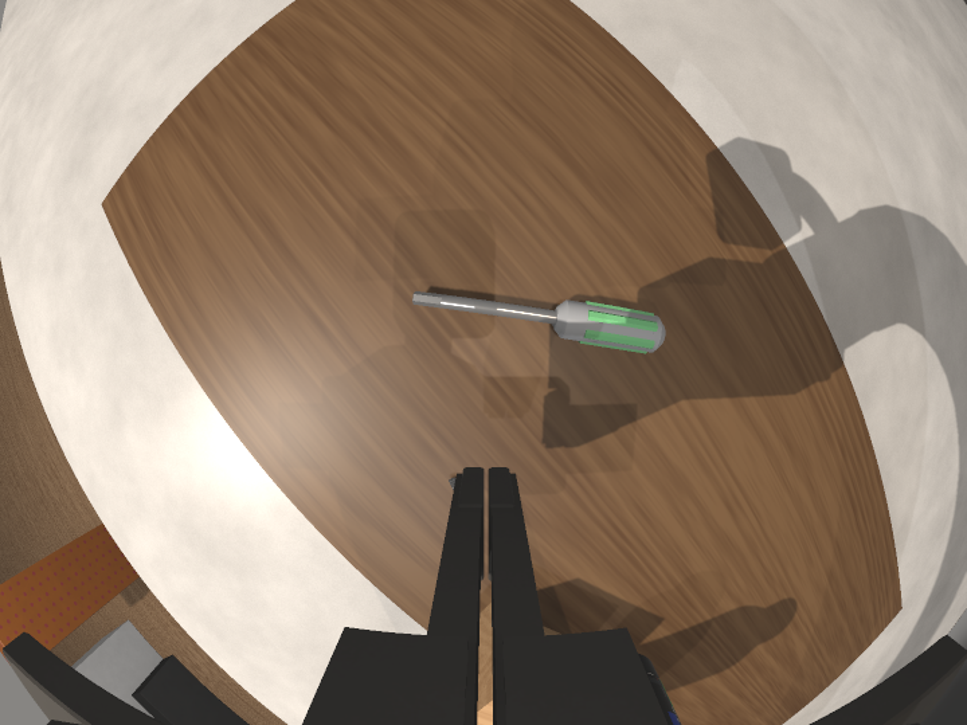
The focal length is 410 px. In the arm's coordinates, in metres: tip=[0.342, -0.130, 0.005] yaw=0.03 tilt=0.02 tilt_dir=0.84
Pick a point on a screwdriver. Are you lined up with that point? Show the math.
Screwdriver: pixel (570, 320)
Where the gripper would land: (484, 452)
Offset right in the picture ~ 0.028 m
Offset up in the picture ~ 0.050 m
Picture right, in the arm's axes = (cos(yaw), sin(yaw)) = (cos(0.03), sin(0.03)) = (1.000, 0.030)
Picture up, in the arm's axes = (-sin(yaw), cos(yaw)) = (-0.030, 1.000)
Move = offset right * picture right + offset up * picture up = 0.028 * (1.000, 0.030) + 0.050 * (-0.030, 1.000) = (0.026, 0.051) m
Target = tip + move = (0.342, -0.130) + (0.026, 0.051) = (0.368, -0.079) m
Length of the move = sqrt(0.026**2 + 0.051**2) = 0.057 m
Lined up (within 0.02 m)? 0.057 >= 0.02, so no
